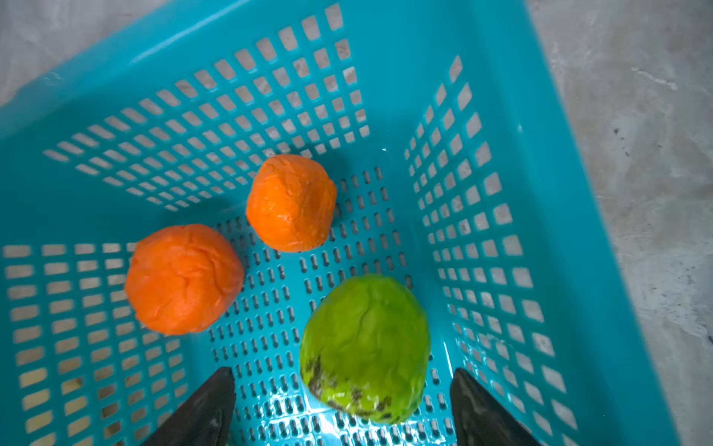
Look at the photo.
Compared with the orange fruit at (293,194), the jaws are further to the right in the image.
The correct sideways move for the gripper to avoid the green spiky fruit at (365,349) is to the left.
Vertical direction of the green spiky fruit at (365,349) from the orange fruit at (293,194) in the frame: down
